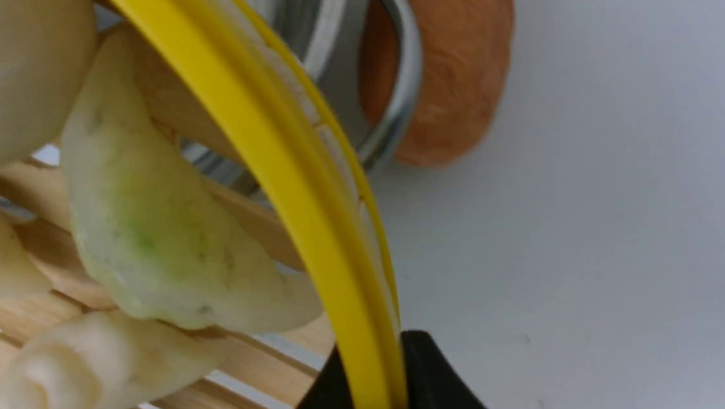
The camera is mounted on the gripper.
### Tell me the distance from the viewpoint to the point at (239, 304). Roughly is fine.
Depth: 12 cm.

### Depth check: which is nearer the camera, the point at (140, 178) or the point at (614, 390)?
The point at (140, 178), it seems.

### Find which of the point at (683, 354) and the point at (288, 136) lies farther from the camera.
the point at (683, 354)

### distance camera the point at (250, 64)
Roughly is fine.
7 cm from the camera.

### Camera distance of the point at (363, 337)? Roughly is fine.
I'd estimate 8 cm.

